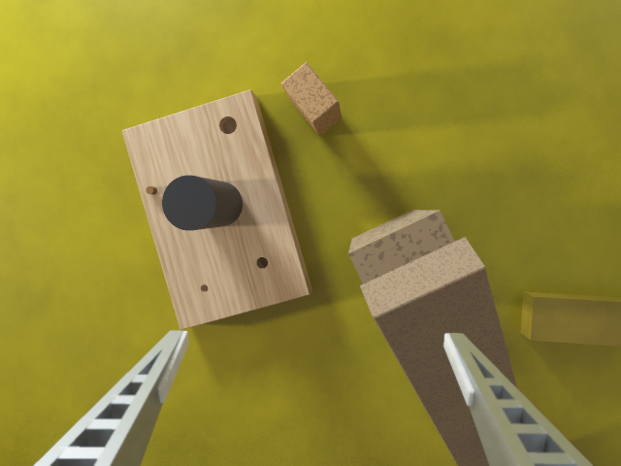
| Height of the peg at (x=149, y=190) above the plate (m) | 0.007 |
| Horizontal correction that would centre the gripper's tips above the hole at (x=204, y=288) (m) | 0.095 |
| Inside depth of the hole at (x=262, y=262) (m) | 0.015 |
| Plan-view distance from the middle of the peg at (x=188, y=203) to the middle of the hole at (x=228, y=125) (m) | 0.053 |
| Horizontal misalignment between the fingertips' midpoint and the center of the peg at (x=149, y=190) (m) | 0.137 |
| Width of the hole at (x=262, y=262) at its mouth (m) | 0.008 |
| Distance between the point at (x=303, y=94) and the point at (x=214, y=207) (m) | 0.085 |
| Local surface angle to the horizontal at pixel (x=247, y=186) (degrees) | 0 |
